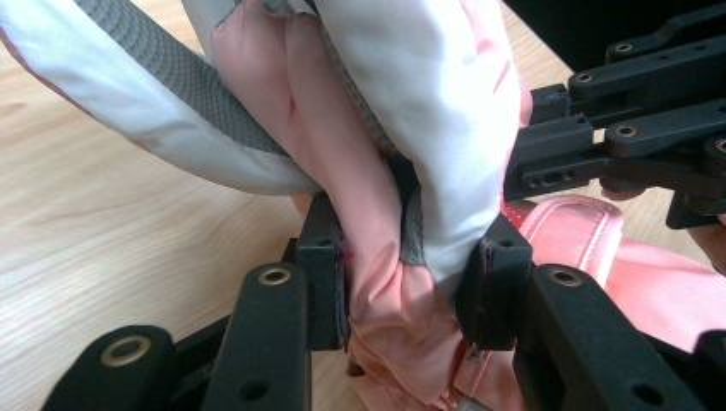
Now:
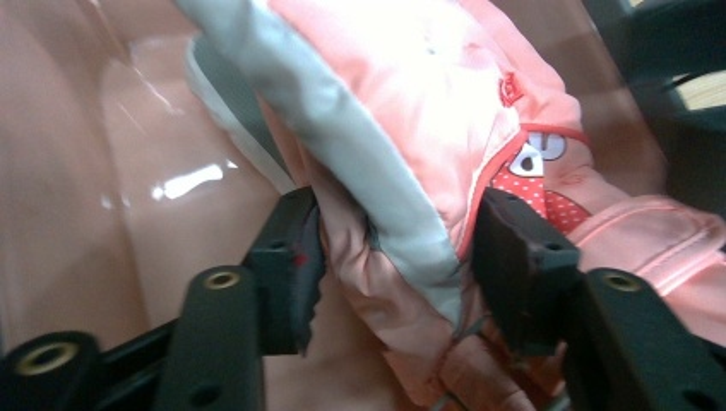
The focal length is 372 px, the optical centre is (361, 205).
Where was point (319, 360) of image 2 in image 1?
out of view
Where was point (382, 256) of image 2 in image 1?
moved
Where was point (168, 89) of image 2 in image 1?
out of view
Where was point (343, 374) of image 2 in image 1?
out of view
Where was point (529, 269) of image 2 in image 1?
on the gripper
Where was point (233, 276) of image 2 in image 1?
on the gripper
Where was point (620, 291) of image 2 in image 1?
on the gripper
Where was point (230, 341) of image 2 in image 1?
on the gripper
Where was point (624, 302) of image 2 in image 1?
on the gripper
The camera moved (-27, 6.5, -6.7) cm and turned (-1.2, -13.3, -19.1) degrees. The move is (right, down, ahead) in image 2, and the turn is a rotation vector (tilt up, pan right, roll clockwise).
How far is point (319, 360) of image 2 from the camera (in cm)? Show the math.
In image 1: out of view, so can't triangulate
Estimated depth ≈ 14.8 cm
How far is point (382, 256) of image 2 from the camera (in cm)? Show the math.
In image 1: it moved, so can't triangulate
Estimated depth ≈ 8.6 cm
